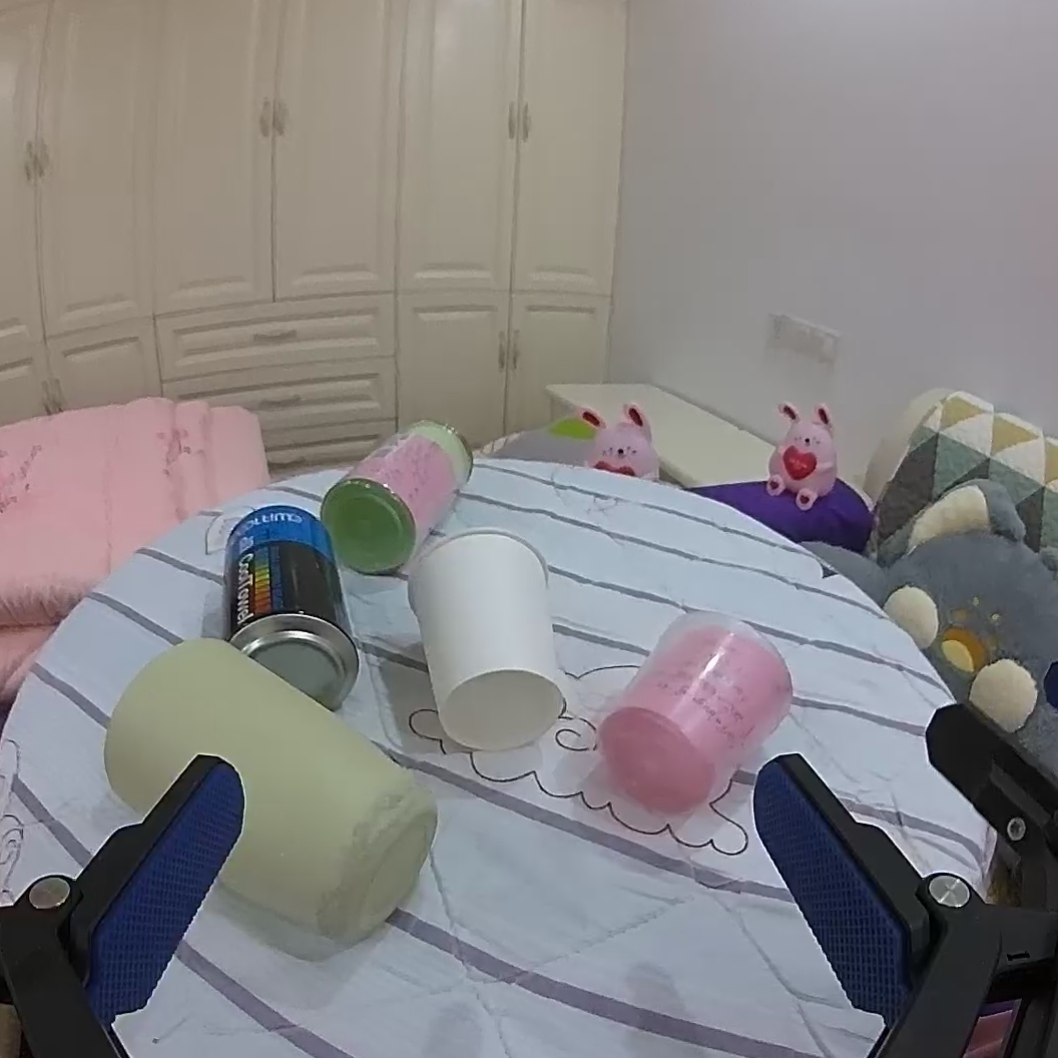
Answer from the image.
In the photo, does the grey plush bear at column 995, row 607 lie right or left of the white striped cloth at column 599, row 1019? right
The blue-capped black can at column 283, row 580 is where the white striped cloth at column 599, row 1019 has to end up. Which way does it move, left or right? left
Consider the white paper cup at column 477, row 594. Is the blue-capped black can at column 283, row 580 to its right or its left in the image? left
Does the white paper cup at column 477, row 594 measure wider than 9 centimeters? no
quick depth q: does the blue-capped black can at column 283, row 580 need to go farther from the cam or closer to the cam to get to the white striped cloth at column 599, row 1019? closer
